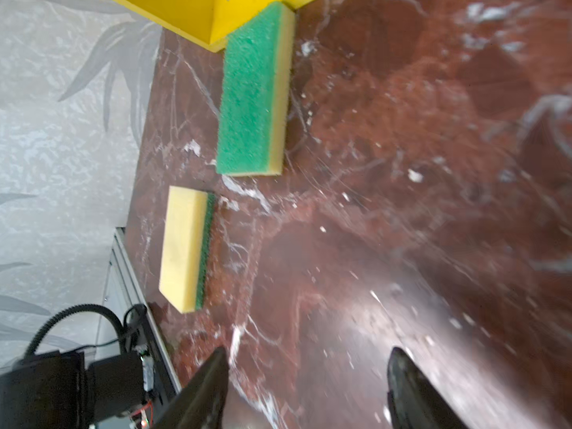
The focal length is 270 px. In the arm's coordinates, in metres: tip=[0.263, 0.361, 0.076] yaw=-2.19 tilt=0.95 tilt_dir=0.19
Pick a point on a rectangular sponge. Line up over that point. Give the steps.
Rectangular sponge: pixel (260, 45)
Going straight down, the gripper lands at: (387, 321)
Offset right in the image ≈ -0.084 m
Offset up in the image ≈ 0.177 m
Image right, in the arm's axes = (cos(yaw), sin(yaw)) = (cos(-2.19), sin(-2.19)) = (-0.580, -0.814)
Image up, in the arm's axes = (-sin(yaw), cos(yaw)) = (0.814, -0.580)
Move = offset right * image right + offset up * image up = -0.084 * (-0.580, -0.814) + 0.177 * (0.814, -0.580) = (0.193, -0.034) m
Target = tip + move = (0.263, 0.361) + (0.193, -0.034) = (0.456, 0.327) m
Distance to move = sqrt(0.193^2 + (-0.034)^2) = 0.196 m
Lined up before the move (within 0.02 m)? 0.196 >= 0.02, so no
